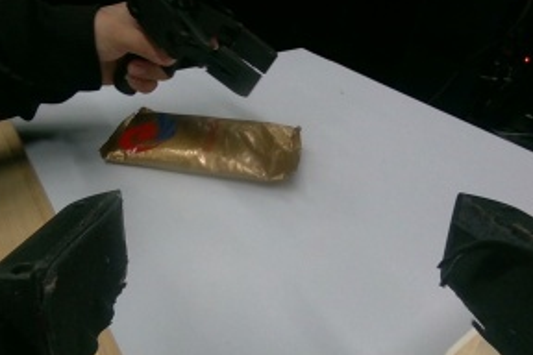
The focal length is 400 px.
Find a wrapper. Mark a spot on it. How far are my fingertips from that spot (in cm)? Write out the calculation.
Where the fingertips would meet: pixel (275, 219), depth ≈ 11.2 cm
Wrapper: pixel (237, 148), depth ≈ 39.6 cm
Forward = object depth - fingertip depth = 39.6 - 11.2 = 28.4 cm
Right of the fingertips ≈ -1.5 cm
Down from the fingertips ≈ -5.2 cm
Total distance = √(forward² + right² + down²) = √(28.4² + (-1.5)² + (-5.2)²) = 28.9 cm
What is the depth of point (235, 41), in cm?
37.6
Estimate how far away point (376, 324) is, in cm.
27.1
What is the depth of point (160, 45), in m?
0.33
